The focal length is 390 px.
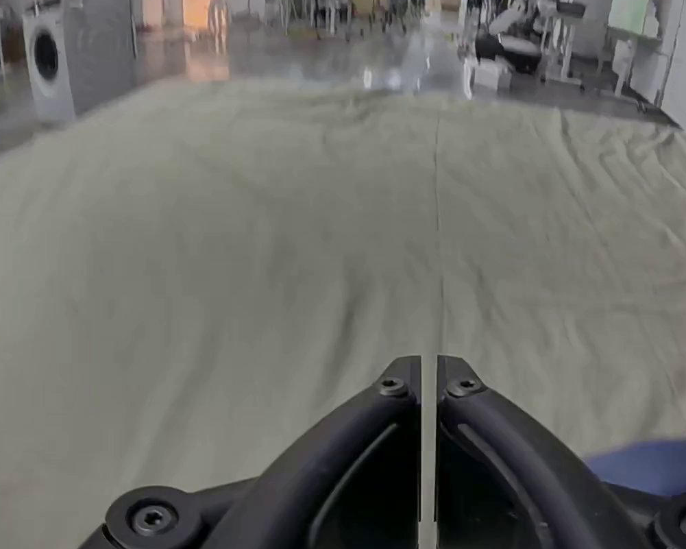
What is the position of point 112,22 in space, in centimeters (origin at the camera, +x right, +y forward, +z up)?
(-156.7, 187.2, 143.4)

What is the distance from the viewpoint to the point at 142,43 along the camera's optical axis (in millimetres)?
4919

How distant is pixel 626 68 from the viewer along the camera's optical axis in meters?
2.78

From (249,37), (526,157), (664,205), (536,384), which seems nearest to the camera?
(536,384)

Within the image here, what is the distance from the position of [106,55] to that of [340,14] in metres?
4.71

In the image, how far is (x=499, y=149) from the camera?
63.4cm

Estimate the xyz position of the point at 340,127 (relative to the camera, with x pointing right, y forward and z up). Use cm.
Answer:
(-1.0, 70.5, 27.5)

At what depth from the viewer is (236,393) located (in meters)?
0.29

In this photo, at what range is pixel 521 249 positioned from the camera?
16.30 inches

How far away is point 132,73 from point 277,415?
2794 millimetres

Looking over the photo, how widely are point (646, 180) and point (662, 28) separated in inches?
141.06

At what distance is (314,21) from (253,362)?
639.3 cm

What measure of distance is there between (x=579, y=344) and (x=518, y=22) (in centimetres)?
414.8

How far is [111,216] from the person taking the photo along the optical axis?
0.47 m

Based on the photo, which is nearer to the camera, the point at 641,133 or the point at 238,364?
the point at 238,364

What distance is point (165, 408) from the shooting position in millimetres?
275

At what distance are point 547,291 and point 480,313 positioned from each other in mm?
83

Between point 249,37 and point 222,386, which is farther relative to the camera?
point 249,37

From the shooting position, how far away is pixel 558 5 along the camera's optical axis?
2809mm

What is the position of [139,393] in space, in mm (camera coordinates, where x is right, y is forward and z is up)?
(-162, 282, -98)

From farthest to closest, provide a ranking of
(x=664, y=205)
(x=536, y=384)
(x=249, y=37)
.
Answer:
(x=249, y=37) → (x=664, y=205) → (x=536, y=384)

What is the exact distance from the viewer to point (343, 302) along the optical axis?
1.182 feet

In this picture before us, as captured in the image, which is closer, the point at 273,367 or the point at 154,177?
the point at 273,367
